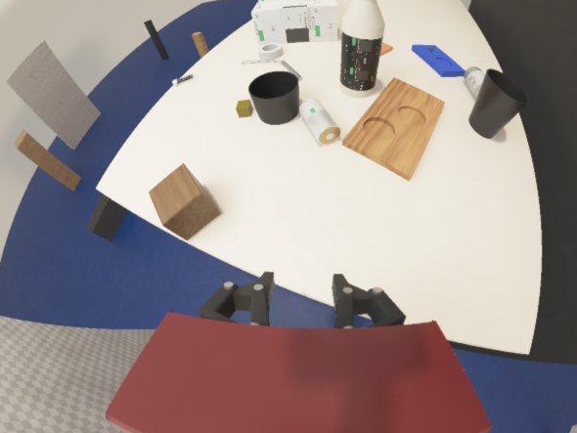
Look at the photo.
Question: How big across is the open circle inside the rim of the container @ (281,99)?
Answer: Approximately 6.6 cm.

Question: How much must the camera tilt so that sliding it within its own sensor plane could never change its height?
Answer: Approximately 24 deg.

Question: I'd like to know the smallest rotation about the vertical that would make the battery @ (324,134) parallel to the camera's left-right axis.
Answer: Approximately 68 deg.

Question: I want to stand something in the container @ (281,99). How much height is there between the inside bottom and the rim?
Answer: Approximately 4.7 cm.

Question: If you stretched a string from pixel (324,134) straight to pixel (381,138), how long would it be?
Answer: Approximately 8.2 cm.

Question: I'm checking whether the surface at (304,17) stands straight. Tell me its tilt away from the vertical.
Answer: Approximately 0 deg.

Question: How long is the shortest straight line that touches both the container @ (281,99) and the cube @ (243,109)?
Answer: Approximately 0.9 cm.

